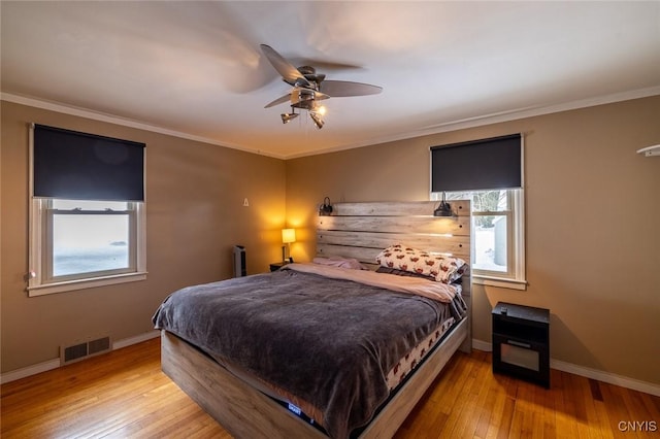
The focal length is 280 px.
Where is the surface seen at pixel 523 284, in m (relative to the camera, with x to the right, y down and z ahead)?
(1.92, 0.65, 2.83)

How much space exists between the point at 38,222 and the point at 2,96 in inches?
43.3

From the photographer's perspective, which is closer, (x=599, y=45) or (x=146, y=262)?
(x=599, y=45)

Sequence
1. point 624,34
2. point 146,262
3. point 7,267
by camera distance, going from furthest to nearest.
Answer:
point 146,262, point 7,267, point 624,34

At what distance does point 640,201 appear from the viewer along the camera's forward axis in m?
2.35

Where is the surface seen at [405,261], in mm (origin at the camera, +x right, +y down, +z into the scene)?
(825, 455, 3098)

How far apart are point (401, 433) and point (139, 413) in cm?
187

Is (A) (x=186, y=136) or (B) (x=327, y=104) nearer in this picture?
(B) (x=327, y=104)

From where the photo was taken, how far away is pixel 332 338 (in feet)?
5.08

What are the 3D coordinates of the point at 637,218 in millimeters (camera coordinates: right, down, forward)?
(2550, -4, 2357)

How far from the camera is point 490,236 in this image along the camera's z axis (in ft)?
10.2

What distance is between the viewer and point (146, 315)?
10.9 feet

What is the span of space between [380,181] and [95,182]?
10.5 feet

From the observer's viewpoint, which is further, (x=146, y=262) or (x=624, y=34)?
(x=146, y=262)

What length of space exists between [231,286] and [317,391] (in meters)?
1.47

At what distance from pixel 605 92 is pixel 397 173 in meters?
1.99

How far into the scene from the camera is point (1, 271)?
2.45m

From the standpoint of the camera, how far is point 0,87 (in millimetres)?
2320

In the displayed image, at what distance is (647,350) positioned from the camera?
2.32 meters

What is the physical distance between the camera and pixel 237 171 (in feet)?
13.8

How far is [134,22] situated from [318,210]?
3151 millimetres

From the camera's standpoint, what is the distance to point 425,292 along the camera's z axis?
7.80 feet

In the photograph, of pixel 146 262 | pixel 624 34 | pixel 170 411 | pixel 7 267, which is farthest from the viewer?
pixel 146 262
